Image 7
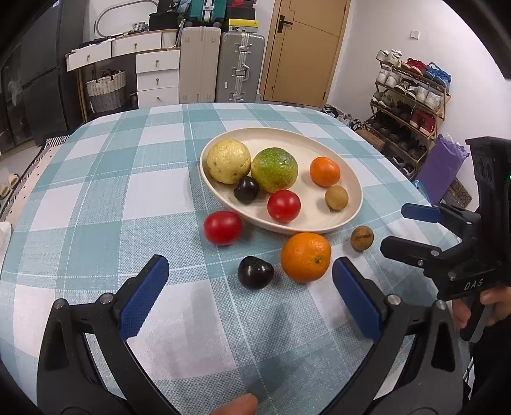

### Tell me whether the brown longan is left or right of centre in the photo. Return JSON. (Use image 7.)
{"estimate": "right"}

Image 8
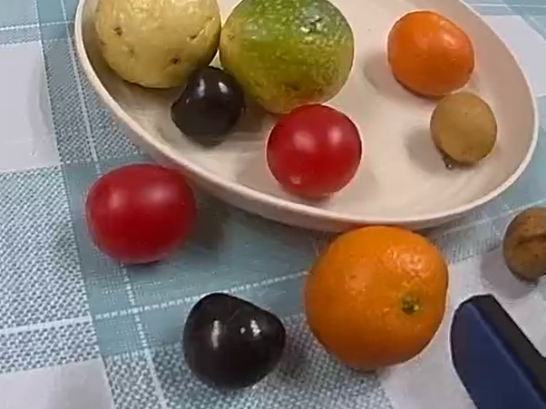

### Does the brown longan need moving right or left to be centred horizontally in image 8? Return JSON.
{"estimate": "left"}

